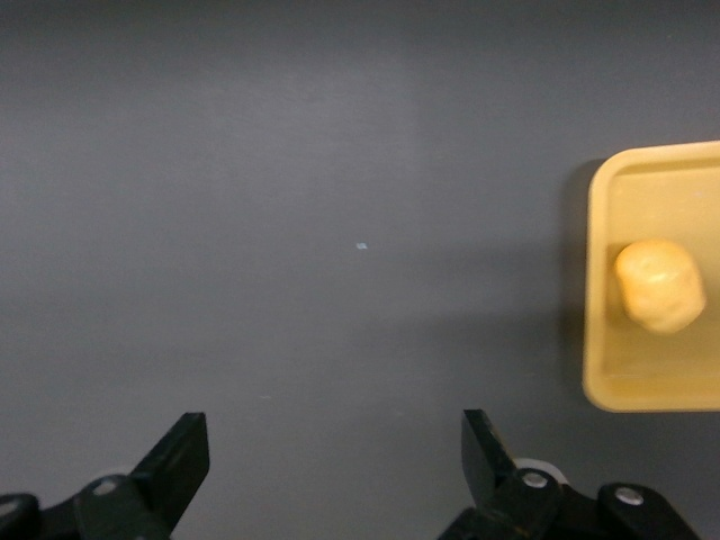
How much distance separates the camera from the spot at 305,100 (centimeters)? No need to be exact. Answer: Depth: 44 centimeters.
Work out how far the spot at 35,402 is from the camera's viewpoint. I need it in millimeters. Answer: 562 millimeters from the camera.
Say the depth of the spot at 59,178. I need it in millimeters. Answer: Around 486 millimeters.
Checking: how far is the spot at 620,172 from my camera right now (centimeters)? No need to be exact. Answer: Roughly 41 centimeters.
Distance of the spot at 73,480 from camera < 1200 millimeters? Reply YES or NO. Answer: YES
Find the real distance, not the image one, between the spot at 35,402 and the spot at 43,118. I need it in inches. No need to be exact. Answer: The distance is about 14 inches.
